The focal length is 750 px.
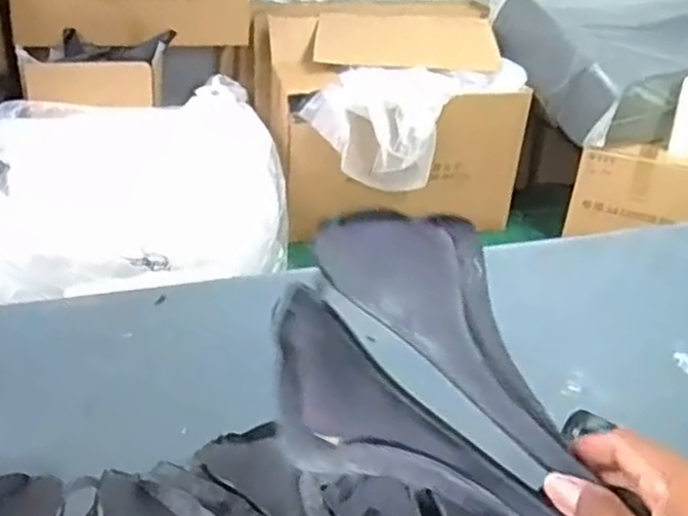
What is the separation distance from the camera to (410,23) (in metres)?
2.648

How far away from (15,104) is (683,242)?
5.755 ft

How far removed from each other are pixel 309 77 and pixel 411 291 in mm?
2130

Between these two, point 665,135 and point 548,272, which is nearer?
point 548,272

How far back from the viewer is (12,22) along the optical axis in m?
2.231

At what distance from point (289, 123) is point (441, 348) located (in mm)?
2000

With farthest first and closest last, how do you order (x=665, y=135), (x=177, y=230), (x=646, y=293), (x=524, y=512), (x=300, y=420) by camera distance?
(x=665, y=135) > (x=177, y=230) > (x=646, y=293) > (x=300, y=420) > (x=524, y=512)

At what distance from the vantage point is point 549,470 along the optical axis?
0.367 metres

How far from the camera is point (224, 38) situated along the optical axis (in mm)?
2554

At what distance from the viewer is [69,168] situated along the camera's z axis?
6.850 ft

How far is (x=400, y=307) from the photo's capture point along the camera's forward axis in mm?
420

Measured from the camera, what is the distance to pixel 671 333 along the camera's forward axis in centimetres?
84.6

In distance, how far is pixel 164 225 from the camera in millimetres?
2216

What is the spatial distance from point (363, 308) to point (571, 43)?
221.5 cm

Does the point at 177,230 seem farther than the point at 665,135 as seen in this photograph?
No

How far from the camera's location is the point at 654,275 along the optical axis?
951 mm

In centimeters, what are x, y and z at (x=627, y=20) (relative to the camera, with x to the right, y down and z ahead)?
(92.2, -78.1, 252.7)

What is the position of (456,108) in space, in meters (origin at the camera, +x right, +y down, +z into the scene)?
(0.381, -0.519, 2.606)

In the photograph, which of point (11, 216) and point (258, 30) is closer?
point (11, 216)

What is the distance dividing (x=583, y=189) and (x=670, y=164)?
0.311 meters

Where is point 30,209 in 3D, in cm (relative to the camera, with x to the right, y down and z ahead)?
(-87.7, -13.6, 201.5)

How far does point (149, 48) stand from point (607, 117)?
1.450m

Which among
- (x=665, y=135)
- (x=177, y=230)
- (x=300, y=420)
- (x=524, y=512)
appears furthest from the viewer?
(x=665, y=135)
